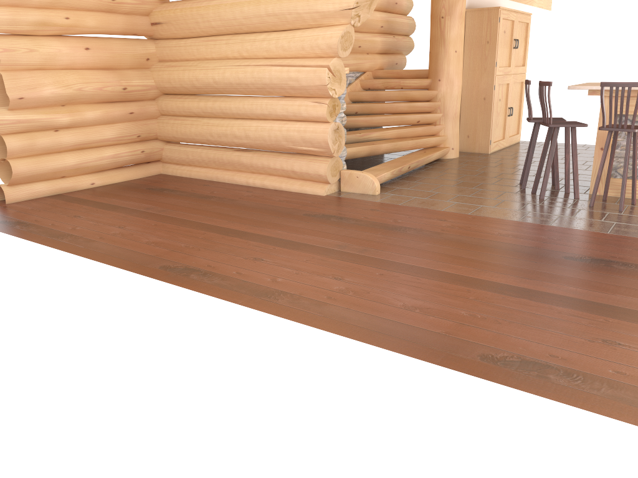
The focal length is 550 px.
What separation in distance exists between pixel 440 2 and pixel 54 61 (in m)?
5.70

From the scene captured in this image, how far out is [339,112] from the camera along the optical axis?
675 cm

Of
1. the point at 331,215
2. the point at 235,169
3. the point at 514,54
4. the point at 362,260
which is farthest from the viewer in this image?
the point at 514,54

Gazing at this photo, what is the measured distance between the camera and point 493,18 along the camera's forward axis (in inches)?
359

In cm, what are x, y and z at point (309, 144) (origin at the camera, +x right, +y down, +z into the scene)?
(-11, -116, 676)

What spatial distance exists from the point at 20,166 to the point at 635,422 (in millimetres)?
6850

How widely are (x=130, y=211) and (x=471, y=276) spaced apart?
12.9 ft

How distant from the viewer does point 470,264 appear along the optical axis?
438cm

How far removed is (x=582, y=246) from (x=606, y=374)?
219cm

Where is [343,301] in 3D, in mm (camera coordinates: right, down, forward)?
(167, 425, 3751)

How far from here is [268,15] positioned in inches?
265

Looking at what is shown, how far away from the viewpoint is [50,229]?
560cm

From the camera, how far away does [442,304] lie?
3.68 m

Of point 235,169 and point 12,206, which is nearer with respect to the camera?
point 12,206

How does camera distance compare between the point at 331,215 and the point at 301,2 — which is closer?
the point at 331,215

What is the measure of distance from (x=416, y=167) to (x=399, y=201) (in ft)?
6.33

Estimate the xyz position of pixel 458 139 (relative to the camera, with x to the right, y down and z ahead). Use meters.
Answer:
(2.38, -1.69, 9.39)

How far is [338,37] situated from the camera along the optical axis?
6270 millimetres

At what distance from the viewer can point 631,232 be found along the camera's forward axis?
512 cm

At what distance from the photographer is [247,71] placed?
22.9ft

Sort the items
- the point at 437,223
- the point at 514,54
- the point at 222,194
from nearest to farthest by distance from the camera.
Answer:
the point at 437,223 → the point at 222,194 → the point at 514,54

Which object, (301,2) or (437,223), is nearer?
(437,223)

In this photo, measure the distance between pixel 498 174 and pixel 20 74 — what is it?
636cm
